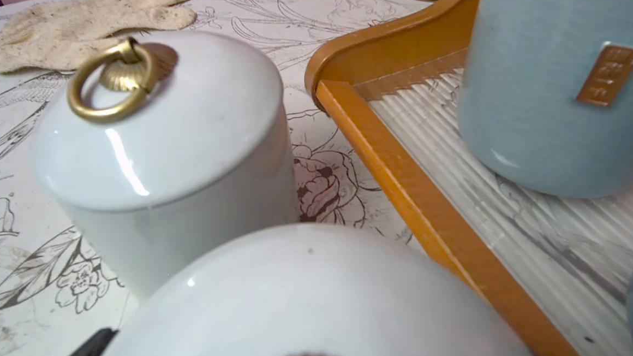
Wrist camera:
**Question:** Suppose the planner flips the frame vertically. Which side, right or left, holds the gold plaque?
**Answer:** right

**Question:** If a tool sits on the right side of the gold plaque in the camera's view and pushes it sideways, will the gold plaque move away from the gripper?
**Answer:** no

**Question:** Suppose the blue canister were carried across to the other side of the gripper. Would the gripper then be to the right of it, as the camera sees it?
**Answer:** yes

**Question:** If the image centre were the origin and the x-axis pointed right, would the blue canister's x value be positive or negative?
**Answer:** positive

